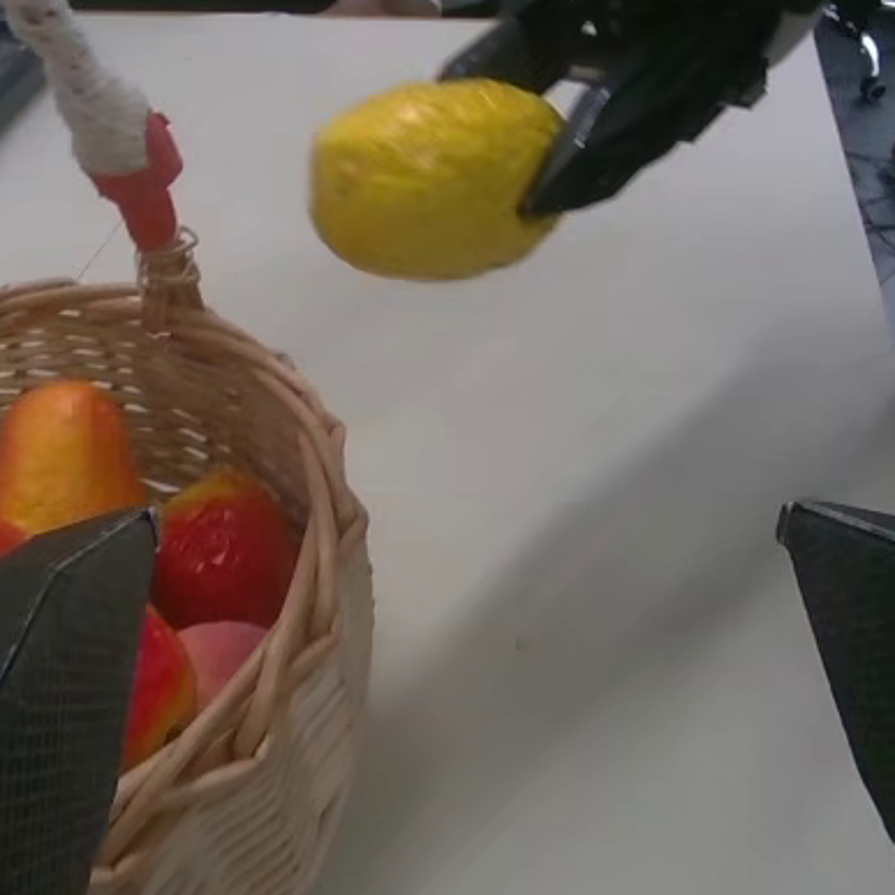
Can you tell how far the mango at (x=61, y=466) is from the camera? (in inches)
10.3 inches
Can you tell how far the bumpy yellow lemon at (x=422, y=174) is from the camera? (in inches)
8.1 inches
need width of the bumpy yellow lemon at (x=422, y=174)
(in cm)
5.2 centimeters
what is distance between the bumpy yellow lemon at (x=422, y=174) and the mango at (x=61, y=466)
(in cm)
13.3 centimeters
